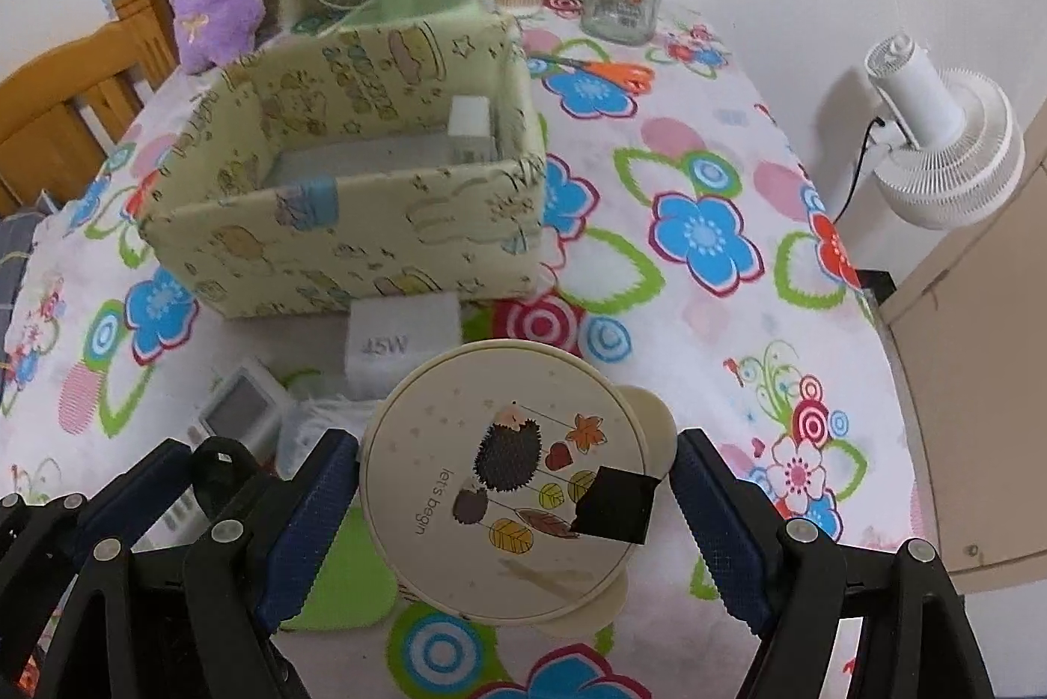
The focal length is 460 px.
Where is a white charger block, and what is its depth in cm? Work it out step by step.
Location: (396, 336)
Edges: (345, 351), (461, 341)
Span in the image = √((461 − 345)² + (351 − 341)²) = 116 px
Actual span ≈ 5.6 cm
Distance from the camera = focal length × actual span ÷ span in the image = 460 × 5.6 ÷ 116 = 22.2 cm
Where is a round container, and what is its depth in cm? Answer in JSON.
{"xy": [483, 451], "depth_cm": 10.8}
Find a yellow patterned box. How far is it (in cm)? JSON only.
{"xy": [325, 242], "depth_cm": 18.6}
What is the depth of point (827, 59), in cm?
51.4
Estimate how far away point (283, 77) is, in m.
0.251
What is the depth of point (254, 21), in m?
0.388
